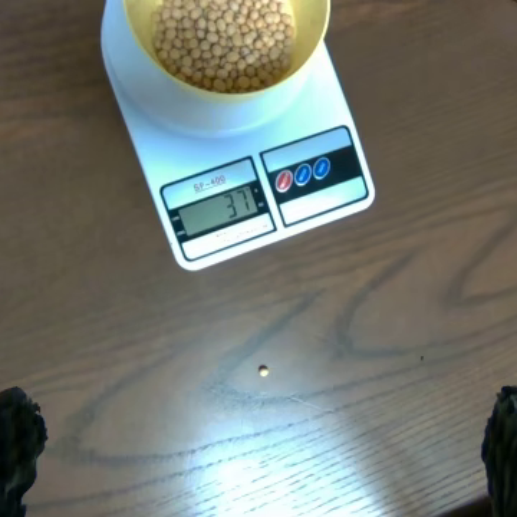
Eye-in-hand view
Question: The bowl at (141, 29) relative to the end effector axis, up/down, as seen from the wrist camera?
A: down by 7 cm
B: up by 7 cm
Answer: B

Question: The bowl: how far in front of the fingers, along the direction the hand points?
A: 62 cm
B: 24 cm
C: 38 cm
Answer: B

Question: Checking alignment with the bowl: does the arm go left or right?
A: left
B: right
Answer: A

Question: Current distance from fingertips to the scale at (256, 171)?
A: 25 cm
B: 49 cm
C: 13 cm
Answer: A

